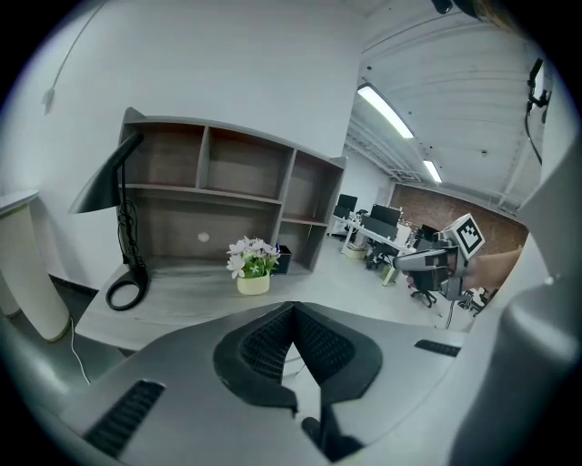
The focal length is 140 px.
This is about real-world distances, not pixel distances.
pixel (387, 191)–pixel (359, 245) distance: 309.5 centimeters
distance camera to pixel (248, 193): 58.6 centimeters
nearer to lens (the flowers / pixel (301, 238)): The flowers
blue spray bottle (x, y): No blue spray bottle in view
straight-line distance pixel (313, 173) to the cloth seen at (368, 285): Cloth not visible
